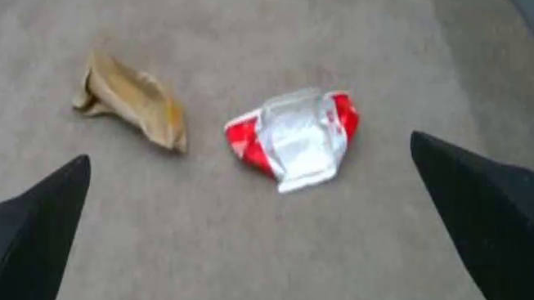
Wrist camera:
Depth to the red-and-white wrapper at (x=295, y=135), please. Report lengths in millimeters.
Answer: About 460 millimeters.
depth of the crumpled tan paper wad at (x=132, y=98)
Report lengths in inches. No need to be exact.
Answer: About 20 inches.
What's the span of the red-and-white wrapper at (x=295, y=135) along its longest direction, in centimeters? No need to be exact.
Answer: About 14 centimeters.
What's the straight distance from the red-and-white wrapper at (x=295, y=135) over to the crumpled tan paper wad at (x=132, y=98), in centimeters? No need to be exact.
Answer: About 21 centimeters.
